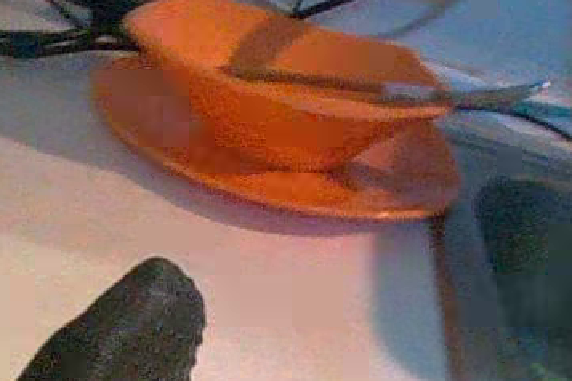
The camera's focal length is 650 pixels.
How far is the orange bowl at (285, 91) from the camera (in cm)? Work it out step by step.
Real size: about 13.2 cm
Edges: (144, 51), (404, 126)
Apparent size = sqrt((404 - 144)^2 + (126 - 51)^2) = 271 px
Depth = focal length * real size / apparent size = 650 * 13.2 / 271 = 31.7 cm
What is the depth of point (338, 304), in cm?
27.9
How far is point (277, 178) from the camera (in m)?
0.358
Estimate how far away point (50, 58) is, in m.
0.427
